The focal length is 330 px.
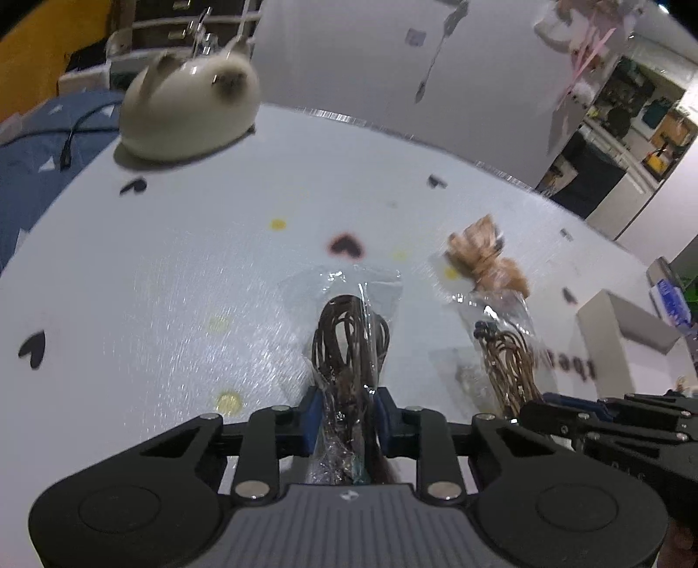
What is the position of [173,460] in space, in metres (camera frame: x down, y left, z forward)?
(0.035, 0.043, 0.067)

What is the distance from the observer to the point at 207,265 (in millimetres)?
226

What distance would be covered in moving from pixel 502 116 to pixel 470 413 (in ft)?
3.580

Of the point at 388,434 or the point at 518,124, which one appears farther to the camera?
the point at 518,124

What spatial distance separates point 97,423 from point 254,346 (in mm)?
117

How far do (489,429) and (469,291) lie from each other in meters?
0.223

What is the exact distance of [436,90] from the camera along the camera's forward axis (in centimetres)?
83.1

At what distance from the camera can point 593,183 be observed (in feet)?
3.388

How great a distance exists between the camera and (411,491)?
6.1cm

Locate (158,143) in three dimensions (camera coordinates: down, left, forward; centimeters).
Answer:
(-17.6, 19.0, 25.0)

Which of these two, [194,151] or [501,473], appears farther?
[194,151]

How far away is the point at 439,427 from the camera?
8.9cm

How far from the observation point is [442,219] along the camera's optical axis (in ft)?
1.117

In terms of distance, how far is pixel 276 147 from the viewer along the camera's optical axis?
338 millimetres

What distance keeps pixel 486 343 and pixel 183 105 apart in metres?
0.332

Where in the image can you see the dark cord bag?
(349, 332)

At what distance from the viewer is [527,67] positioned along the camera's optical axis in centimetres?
68.9

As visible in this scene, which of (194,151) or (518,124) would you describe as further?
(518,124)
